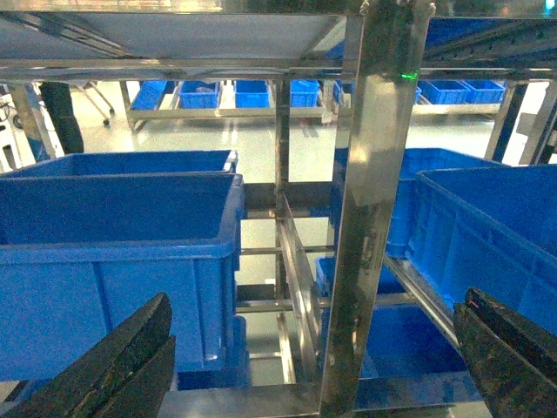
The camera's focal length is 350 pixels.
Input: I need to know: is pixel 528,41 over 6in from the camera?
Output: yes
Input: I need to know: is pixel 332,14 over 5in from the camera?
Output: yes
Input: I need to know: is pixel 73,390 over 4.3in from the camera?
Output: no
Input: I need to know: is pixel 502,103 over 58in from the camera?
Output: no
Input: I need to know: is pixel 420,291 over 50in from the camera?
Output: no
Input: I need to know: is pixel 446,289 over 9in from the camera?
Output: yes
